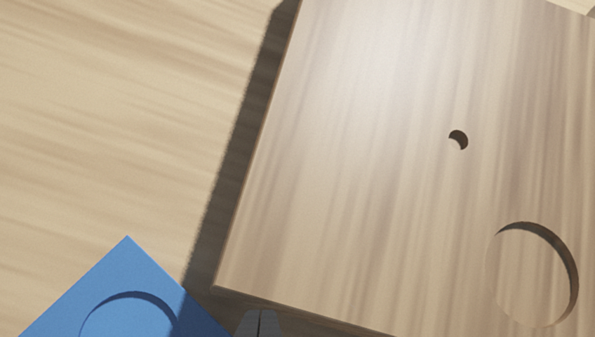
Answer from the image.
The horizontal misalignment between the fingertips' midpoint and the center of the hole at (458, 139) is 9.0 centimetres.
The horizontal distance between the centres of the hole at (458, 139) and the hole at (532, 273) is 5.1 centimetres.
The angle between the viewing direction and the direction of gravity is 21°.
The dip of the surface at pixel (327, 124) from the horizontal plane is 0°.
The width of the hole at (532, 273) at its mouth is 3.5 centimetres.
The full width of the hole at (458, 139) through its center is 0.8 centimetres.
